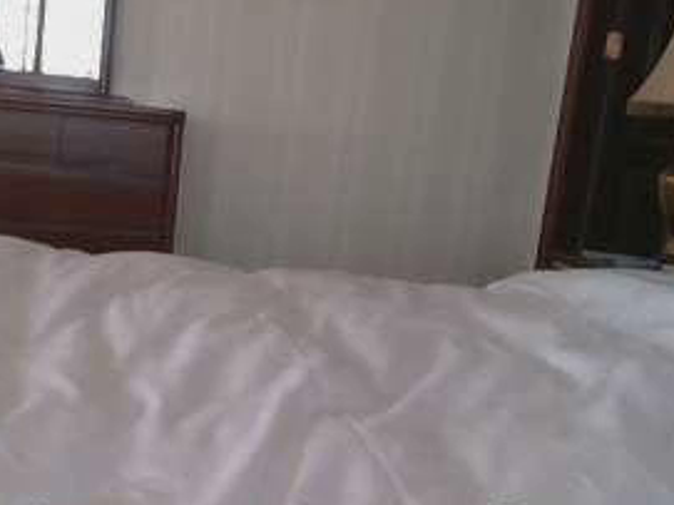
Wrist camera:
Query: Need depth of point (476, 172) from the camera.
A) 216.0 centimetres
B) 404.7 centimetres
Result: B) 404.7 centimetres
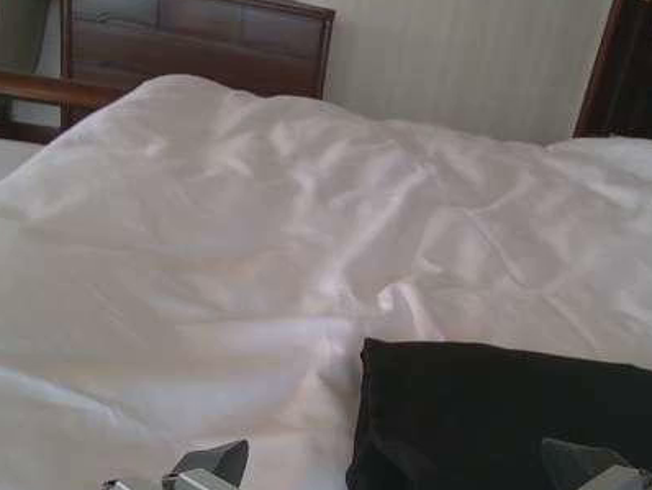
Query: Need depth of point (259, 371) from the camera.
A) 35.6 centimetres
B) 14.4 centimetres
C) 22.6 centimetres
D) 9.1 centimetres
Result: A) 35.6 centimetres
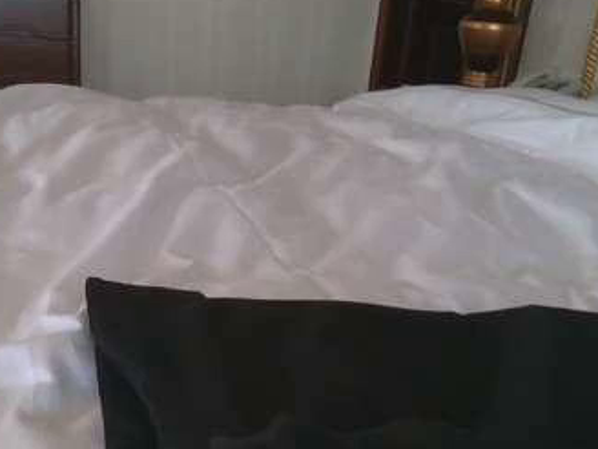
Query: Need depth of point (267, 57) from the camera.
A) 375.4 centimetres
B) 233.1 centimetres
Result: A) 375.4 centimetres
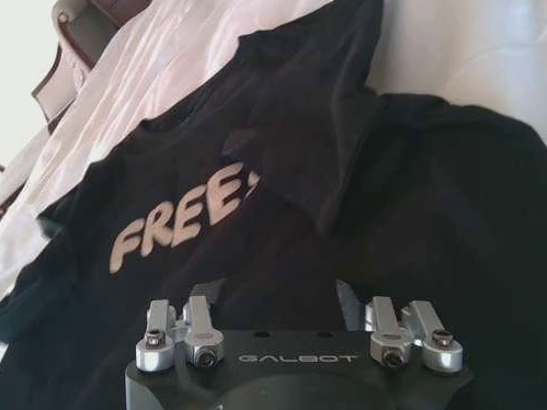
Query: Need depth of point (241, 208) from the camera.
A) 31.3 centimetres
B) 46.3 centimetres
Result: A) 31.3 centimetres
